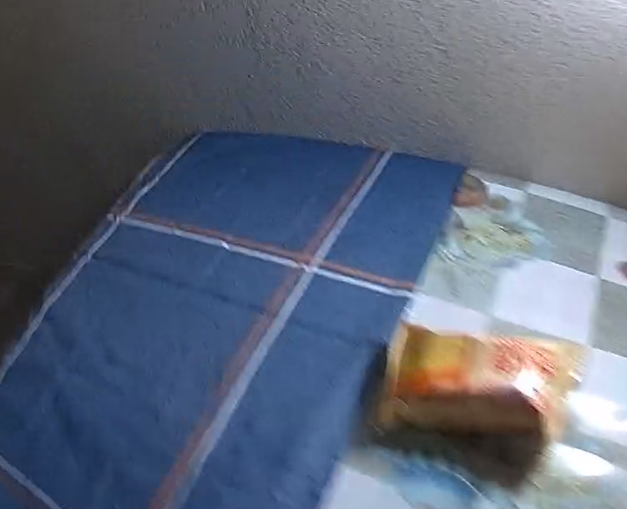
When pixel (x=512, y=284) and pixel (x=406, y=186) are compared by distance to the camera, the closer is pixel (x=512, y=284).
Between pixel (x=529, y=170) and pixel (x=573, y=34), the one closer to the camera is pixel (x=573, y=34).
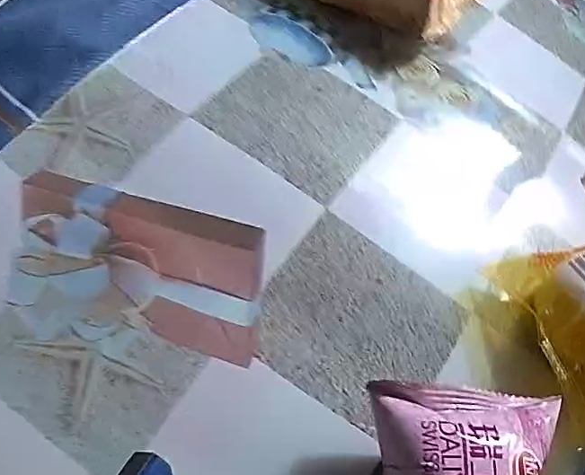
When pixel (x=22, y=394) and pixel (x=423, y=236) are compared by distance to the camera, the closer is pixel (x=22, y=394).
Between pixel (x=121, y=440) and pixel (x=289, y=77), the one closer to the camera is pixel (x=121, y=440).
